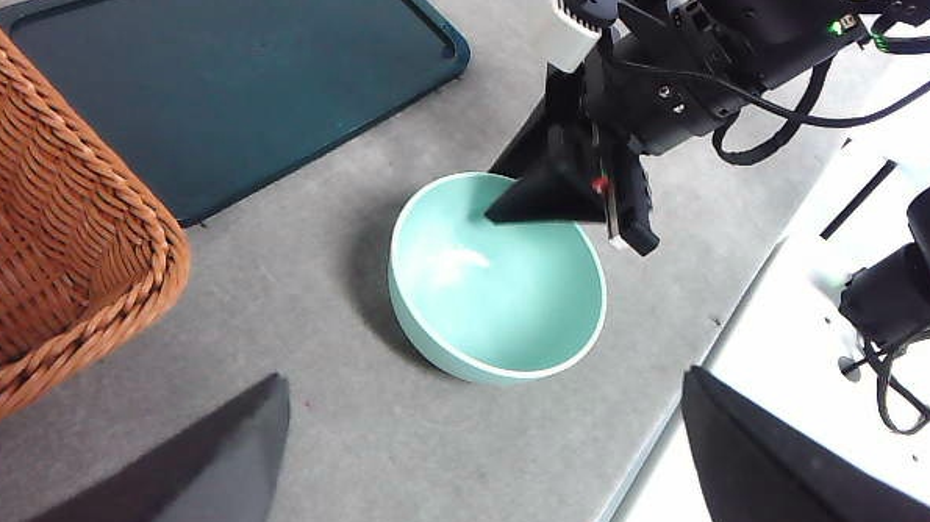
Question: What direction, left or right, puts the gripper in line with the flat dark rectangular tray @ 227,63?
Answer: left

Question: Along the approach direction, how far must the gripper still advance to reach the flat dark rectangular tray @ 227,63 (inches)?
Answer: 13.3 inches

